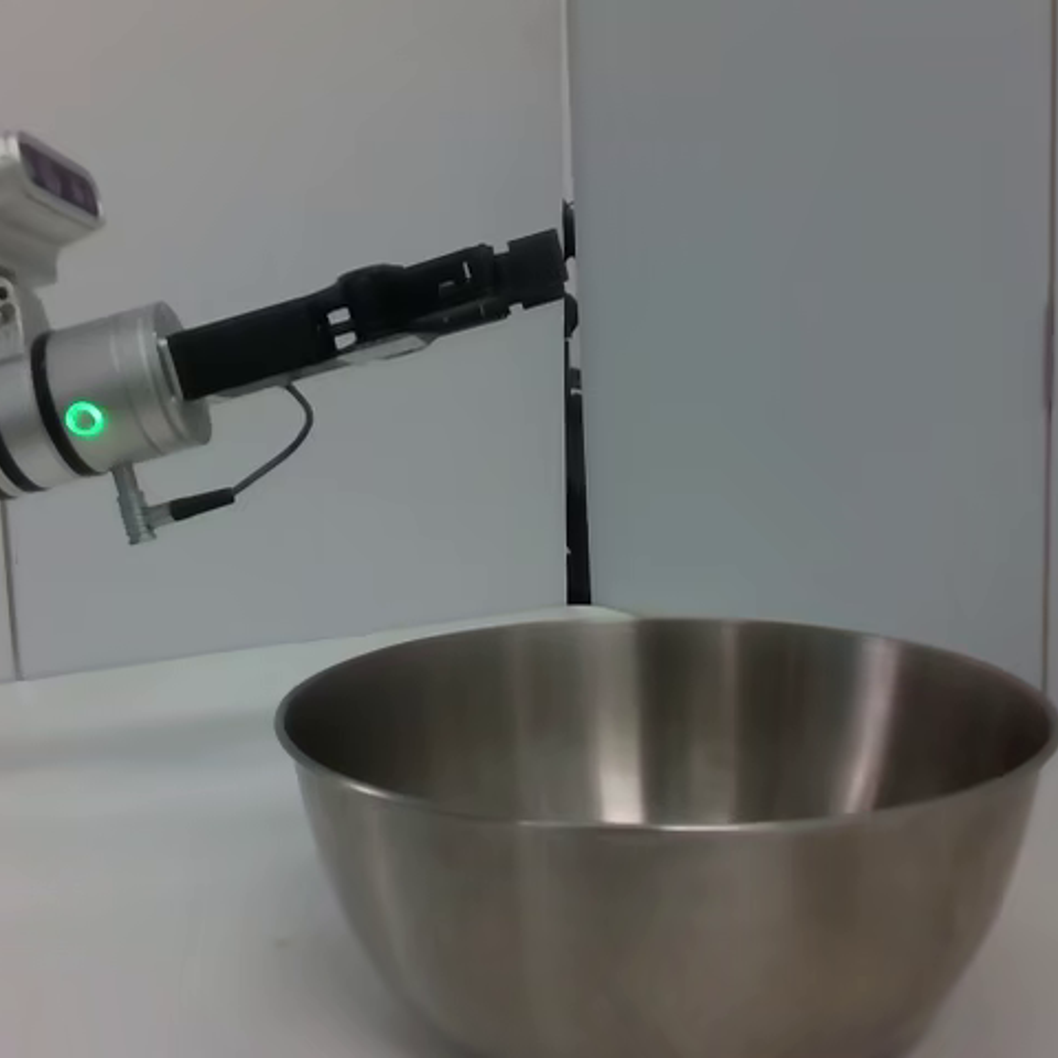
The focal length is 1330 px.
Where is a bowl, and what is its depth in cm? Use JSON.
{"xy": [627, 838], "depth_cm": 28.0}
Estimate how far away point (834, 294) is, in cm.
74.7
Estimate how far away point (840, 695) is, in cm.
43.9
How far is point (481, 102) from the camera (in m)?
0.934
